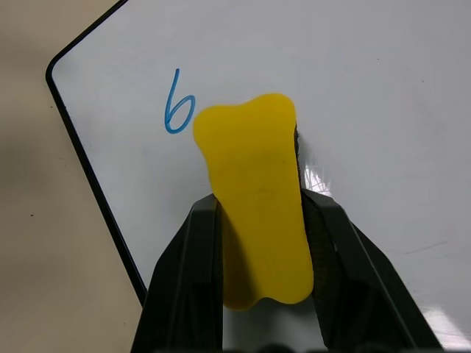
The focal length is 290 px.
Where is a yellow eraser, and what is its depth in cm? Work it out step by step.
Pixel: (244, 140)
Edges: (242, 104), (264, 296)
Apparent size = √((264 − 242)² + (296 − 104)²) = 193 px
True size ≈ 6.1 cm
Depth = focal length × true size ÷ apparent size = 290 × 6.1 ÷ 193 = 9.2 cm
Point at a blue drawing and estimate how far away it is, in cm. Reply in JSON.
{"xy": [169, 113], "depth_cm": 13.6}
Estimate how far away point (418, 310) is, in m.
0.06
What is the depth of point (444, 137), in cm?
10.1
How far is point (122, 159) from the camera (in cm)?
13.7
